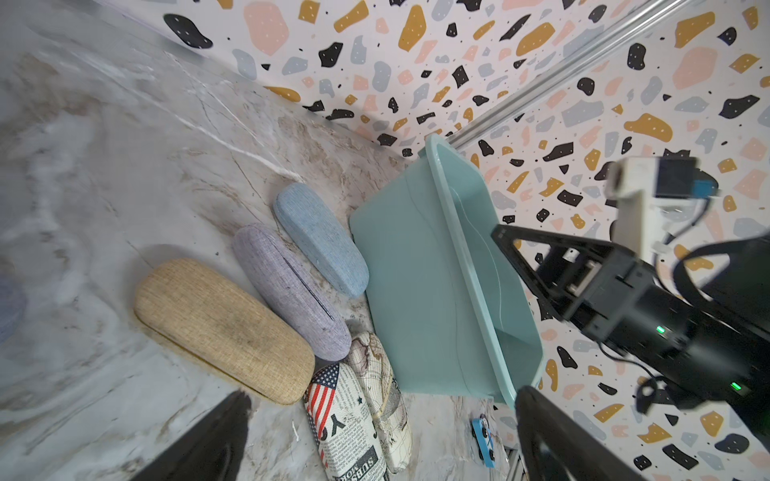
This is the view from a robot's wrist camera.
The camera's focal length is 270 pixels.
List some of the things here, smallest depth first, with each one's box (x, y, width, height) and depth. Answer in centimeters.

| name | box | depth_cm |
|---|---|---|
| printed fabric pouch | [134, 259, 181, 146] | 20.3 |
| printed fabric pouch | [233, 224, 118, 138] | 24.6 |
| printed fabric pouch | [304, 363, 83, 118] | 27.1 |
| teal plastic bin | [350, 135, 194, 274] | 30.7 |
| small blue object | [274, 183, 95, 115] | 32.0 |
| printed fabric pouch | [346, 332, 66, 141] | 32.3 |
| small blue object | [471, 418, 24, 51] | 50.4 |

